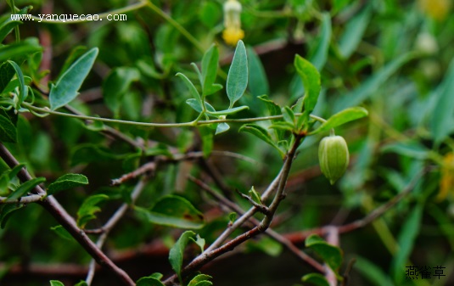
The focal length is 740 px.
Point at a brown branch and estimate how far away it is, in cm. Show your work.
Position in the image: (255, 229)
Edge pixels: (170, 283), (303, 134)
Size in the image = √((303 − 170)² + (283 − 134)²) = 200 px
True size ≈ 6.7 cm
Distance = focal length × true size / size in the image = 740 × 6.7 / 200 = 24.8 cm
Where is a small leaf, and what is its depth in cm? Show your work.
Position in the image: (174, 213)
Edge pixels: (135, 207), (203, 217)
Size in the image = √((203 − 135)² + (217 − 207)²) = 69 px
True size ≈ 2.9 cm
Distance = focal length × true size / size in the image = 740 × 2.9 / 69 = 31.1 cm
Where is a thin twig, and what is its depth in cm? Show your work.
Position in the image: (112, 224)
Edge pixels: (85, 280), (142, 177)
Size in the image = √((142 − 85)² + (280 − 177)²) = 118 px
True size ≈ 4.9 cm
Distance = focal length × true size / size in the image = 740 × 4.9 / 118 = 30.7 cm
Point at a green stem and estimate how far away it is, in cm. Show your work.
Position in the image: (149, 123)
Edge pixels: (22, 103), (315, 115)
Size in the image = √((315 − 22)² + (115 − 103)²) = 293 px
True size ≈ 10.6 cm
Distance = focal length × true size / size in the image = 740 × 10.6 / 293 = 26.8 cm
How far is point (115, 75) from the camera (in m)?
0.338
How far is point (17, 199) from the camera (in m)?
0.250
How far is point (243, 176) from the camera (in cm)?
48.4
